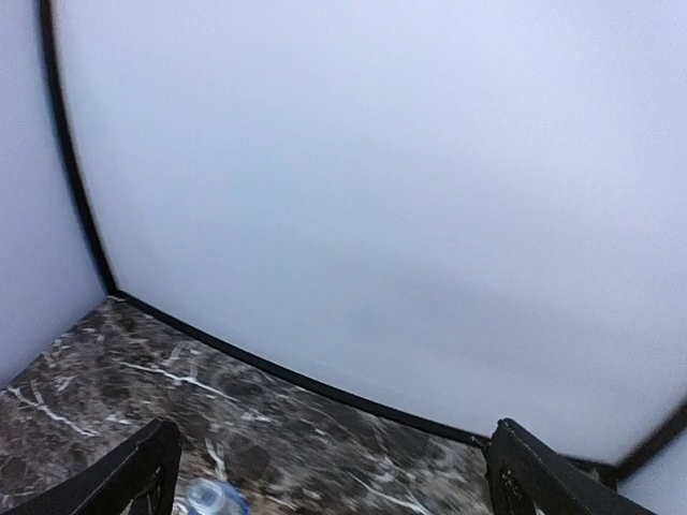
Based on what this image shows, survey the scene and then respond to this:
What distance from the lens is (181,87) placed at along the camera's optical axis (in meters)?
0.443

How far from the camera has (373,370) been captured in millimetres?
570

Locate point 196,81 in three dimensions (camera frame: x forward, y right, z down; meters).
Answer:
(0.427, -0.181, -0.235)

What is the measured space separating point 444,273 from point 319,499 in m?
0.364

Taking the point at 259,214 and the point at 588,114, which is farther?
the point at 259,214

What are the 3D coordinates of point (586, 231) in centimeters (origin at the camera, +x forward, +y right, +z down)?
(32.3, 26.6, -2.8)

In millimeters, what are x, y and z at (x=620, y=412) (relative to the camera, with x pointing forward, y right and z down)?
(407, 438, 236)

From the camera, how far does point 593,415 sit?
0.432 m

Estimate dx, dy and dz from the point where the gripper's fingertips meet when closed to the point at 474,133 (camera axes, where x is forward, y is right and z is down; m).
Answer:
(0.235, 0.138, -0.174)

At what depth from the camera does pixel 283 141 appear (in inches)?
16.74

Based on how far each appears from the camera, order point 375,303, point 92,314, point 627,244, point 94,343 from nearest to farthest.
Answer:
point 627,244 < point 375,303 < point 94,343 < point 92,314

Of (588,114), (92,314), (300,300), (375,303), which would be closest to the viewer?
(588,114)

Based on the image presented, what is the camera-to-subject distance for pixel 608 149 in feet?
0.898

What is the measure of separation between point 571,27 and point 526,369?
42.0 cm

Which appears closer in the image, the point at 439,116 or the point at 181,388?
the point at 439,116

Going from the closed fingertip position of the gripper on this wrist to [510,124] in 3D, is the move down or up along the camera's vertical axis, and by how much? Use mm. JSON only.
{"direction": "up", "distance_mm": 179}

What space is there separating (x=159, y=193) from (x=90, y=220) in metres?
0.306

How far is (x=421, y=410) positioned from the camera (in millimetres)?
577

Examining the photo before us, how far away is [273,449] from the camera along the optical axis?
1.694ft

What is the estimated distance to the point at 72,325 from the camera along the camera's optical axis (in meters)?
0.741

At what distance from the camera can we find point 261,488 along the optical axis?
0.459 metres

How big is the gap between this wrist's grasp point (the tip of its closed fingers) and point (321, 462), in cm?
48.3

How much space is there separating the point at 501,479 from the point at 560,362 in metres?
0.427

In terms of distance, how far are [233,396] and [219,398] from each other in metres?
0.025

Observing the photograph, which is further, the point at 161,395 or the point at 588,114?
the point at 161,395

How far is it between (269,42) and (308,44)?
5.0cm

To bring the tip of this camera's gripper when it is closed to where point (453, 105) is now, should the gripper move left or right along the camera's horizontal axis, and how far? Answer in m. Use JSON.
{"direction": "right", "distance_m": 0.116}
